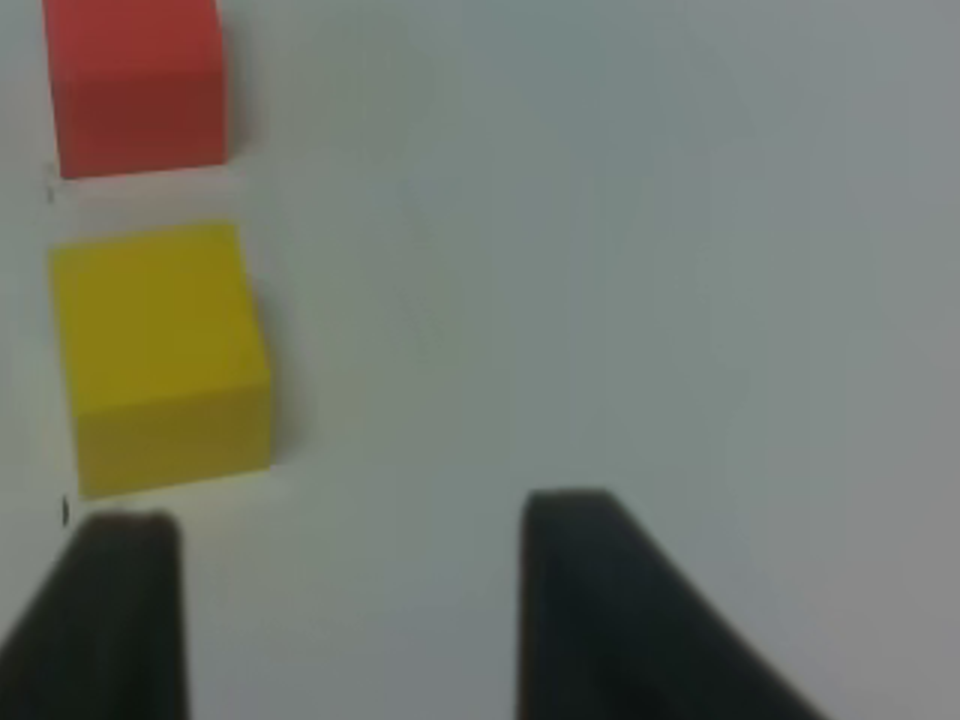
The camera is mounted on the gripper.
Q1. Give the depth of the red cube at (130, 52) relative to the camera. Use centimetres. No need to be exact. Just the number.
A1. 42

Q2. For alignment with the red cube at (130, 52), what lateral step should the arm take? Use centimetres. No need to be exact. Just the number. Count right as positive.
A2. -3

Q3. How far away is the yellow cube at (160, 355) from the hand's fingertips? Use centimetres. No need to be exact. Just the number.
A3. 25

